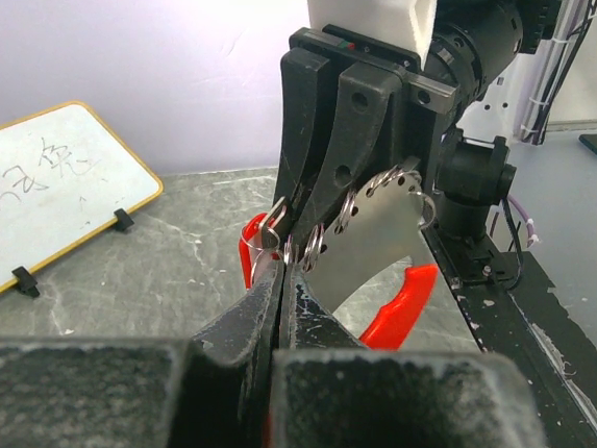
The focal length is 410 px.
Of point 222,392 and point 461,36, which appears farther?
point 461,36

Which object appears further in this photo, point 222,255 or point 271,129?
point 271,129

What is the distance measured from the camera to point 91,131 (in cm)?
64.4

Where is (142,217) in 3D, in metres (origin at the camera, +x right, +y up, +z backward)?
(-0.244, 0.011, -0.638)

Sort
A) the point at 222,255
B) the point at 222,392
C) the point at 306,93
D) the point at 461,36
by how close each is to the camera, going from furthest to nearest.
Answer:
1. the point at 222,255
2. the point at 461,36
3. the point at 306,93
4. the point at 222,392

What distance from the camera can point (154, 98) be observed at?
71.2cm

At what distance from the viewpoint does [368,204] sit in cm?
19.0

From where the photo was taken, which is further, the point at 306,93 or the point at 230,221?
the point at 230,221

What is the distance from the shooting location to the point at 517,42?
0.234 metres

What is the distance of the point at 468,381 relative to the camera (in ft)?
0.106

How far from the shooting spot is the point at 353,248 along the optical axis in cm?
19.8

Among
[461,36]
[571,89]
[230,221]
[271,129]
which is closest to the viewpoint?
[461,36]

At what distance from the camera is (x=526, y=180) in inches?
26.41

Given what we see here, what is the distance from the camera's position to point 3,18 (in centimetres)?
62.1

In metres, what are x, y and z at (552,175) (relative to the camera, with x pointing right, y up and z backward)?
(0.432, 0.082, -0.682)

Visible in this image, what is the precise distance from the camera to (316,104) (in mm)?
173

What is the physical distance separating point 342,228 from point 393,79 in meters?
0.070

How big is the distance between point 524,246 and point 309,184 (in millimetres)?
462

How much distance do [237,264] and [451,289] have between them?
0.897 feet

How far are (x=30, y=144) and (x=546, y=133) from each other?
91.0cm

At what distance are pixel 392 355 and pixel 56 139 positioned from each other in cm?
70.0

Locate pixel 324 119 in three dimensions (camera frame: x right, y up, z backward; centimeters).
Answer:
(1.1, 4.6, -18.0)

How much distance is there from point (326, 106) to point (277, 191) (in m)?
0.047
